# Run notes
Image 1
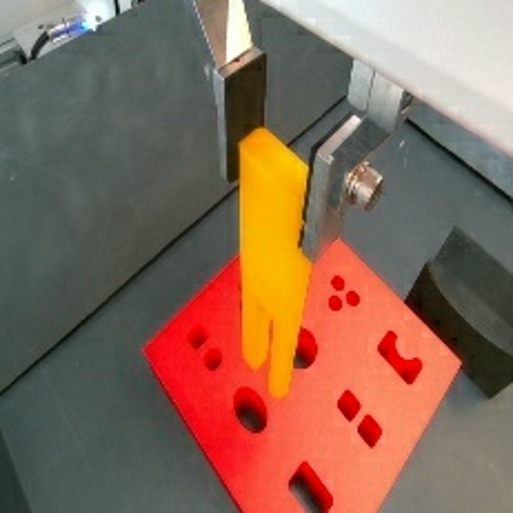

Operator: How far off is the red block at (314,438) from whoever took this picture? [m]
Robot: 0.316 m
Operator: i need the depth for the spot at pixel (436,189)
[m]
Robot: 0.522 m
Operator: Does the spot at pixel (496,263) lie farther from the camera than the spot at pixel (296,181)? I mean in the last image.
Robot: yes
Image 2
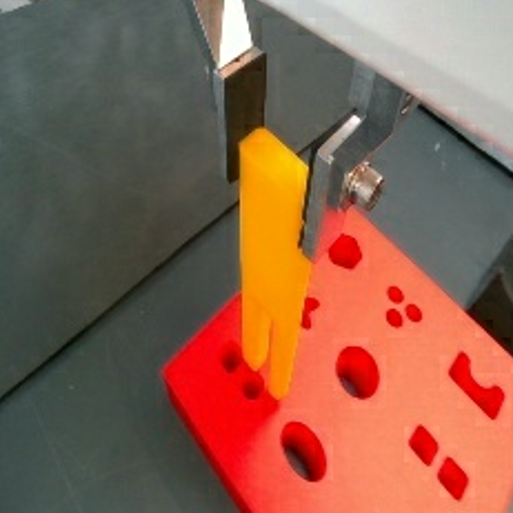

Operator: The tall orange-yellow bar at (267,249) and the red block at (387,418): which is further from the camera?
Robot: the red block
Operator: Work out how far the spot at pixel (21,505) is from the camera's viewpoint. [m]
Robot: 0.265 m
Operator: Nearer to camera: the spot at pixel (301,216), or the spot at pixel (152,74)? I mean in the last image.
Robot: the spot at pixel (301,216)
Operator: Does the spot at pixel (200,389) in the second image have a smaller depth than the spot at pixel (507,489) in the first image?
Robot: yes
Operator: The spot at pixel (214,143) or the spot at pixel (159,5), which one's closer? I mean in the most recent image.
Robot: the spot at pixel (159,5)
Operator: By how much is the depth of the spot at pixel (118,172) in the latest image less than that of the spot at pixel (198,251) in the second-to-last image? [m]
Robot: 0.132 m
